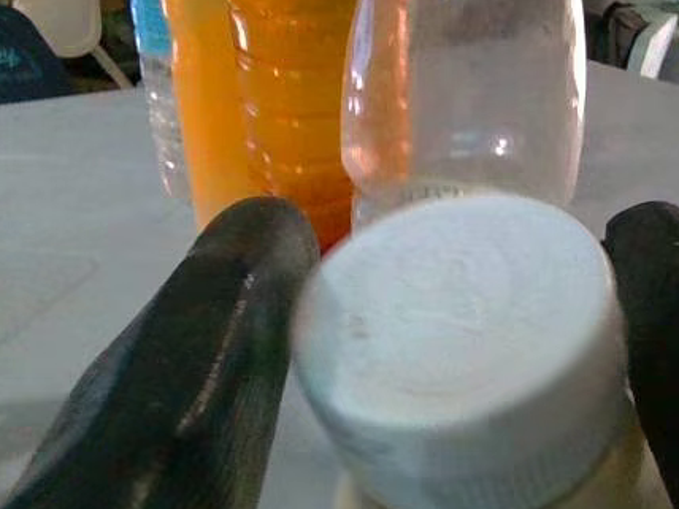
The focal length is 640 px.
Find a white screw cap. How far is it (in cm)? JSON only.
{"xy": [460, 340], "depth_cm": 7.2}
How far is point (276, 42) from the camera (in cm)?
21.1
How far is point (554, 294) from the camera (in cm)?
7.5
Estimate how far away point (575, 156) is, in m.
0.17
